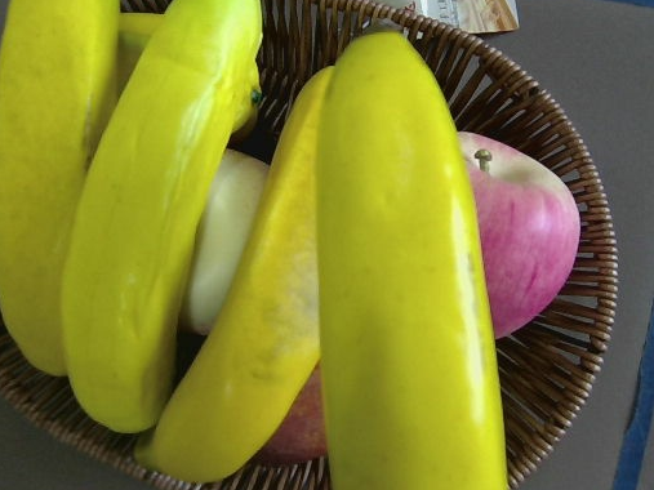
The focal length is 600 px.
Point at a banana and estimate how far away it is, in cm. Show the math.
Pixel: (190, 87)
Edges: (89, 172), (204, 206)
Size in the image = √((204 - 89)² + (206 - 172)²) = 120 px
True size ≈ 3.8 cm
Depth = focal length · true size / size in the image = 600 · 3.8 / 120 = 19.0 cm
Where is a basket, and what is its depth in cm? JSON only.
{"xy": [548, 360], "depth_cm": 25.2}
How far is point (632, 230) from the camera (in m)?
0.283
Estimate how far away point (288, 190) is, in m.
0.204
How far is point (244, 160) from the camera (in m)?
0.233
